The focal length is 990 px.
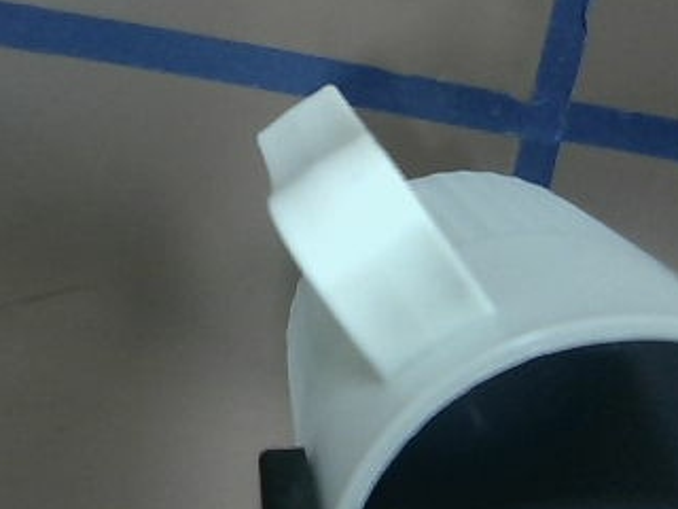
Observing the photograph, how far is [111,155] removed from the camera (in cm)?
23.0

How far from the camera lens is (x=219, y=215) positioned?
239mm

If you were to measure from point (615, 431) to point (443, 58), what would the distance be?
9.1 cm

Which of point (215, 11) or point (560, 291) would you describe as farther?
point (215, 11)

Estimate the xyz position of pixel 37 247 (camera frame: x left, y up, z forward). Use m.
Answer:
(0.072, 0.002, 0.233)

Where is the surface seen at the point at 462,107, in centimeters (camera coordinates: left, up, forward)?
(-3.0, 3.6, 24.1)

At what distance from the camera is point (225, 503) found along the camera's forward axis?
26.3 cm

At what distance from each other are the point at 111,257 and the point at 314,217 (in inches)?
3.88

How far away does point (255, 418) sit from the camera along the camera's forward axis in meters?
0.257

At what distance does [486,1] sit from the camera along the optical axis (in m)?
0.234

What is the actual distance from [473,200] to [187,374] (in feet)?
0.279

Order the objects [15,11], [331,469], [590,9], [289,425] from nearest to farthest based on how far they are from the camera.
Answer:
[331,469]
[15,11]
[590,9]
[289,425]

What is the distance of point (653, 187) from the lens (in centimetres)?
25.5

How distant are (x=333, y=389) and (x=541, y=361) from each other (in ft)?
0.274

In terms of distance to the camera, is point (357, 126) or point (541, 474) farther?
point (541, 474)

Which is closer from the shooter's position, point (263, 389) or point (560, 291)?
point (560, 291)

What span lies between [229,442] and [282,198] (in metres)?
0.119

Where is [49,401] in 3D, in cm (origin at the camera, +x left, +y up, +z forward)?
(7.2, -3.7, 24.6)

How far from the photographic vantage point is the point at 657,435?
0.679ft

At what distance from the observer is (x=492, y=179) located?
0.788 ft

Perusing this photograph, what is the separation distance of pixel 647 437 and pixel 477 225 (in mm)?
56

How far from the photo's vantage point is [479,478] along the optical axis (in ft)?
0.741

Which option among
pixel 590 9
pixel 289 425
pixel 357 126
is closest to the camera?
pixel 357 126
